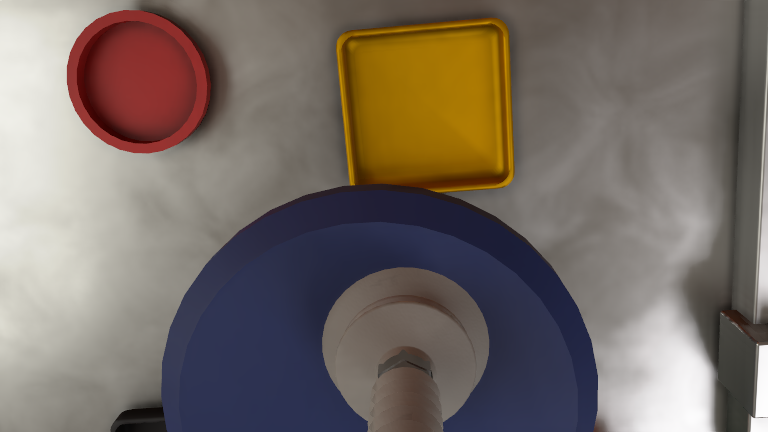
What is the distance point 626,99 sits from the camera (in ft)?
1.401

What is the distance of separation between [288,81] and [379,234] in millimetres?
271

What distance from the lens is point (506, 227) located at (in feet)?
0.616

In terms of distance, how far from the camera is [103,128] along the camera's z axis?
425mm

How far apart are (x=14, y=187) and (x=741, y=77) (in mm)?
459

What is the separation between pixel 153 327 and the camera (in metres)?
0.475

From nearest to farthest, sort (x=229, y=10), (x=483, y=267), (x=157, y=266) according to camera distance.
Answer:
(x=483, y=267) < (x=229, y=10) < (x=157, y=266)

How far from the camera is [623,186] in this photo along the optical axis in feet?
1.446

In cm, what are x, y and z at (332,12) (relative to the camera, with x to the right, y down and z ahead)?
(-3.1, -12.2, 41.9)

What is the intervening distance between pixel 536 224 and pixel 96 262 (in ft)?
0.950

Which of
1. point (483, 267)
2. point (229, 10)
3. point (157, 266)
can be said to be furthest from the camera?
point (157, 266)

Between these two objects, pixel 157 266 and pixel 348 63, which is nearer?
pixel 348 63

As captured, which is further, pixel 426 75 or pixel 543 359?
pixel 426 75

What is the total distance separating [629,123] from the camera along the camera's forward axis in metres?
0.431

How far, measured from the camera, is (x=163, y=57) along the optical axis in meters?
0.421

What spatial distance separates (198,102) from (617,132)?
0.255 m

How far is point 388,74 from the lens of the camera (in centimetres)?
42.3

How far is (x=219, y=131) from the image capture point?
43.9cm

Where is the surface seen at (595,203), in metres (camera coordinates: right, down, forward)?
(0.134, -0.008, 0.444)

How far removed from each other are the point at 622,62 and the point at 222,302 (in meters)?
0.321

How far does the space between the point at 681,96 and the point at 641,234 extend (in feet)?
0.292

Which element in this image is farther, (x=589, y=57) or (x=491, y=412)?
(x=589, y=57)

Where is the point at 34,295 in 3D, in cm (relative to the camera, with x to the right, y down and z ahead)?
(-23.5, 5.4, 47.2)
